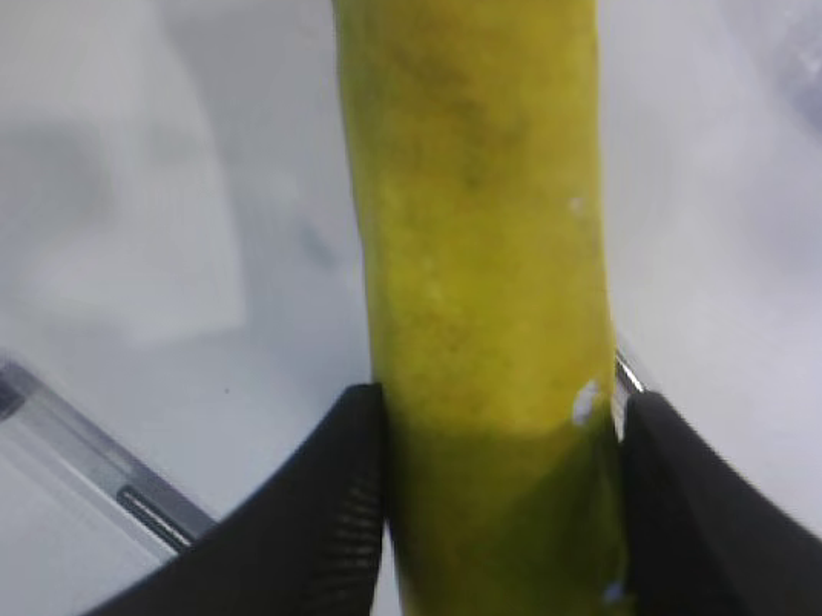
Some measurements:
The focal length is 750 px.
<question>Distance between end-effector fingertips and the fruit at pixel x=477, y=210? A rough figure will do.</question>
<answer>Around 0.04 meters.</answer>
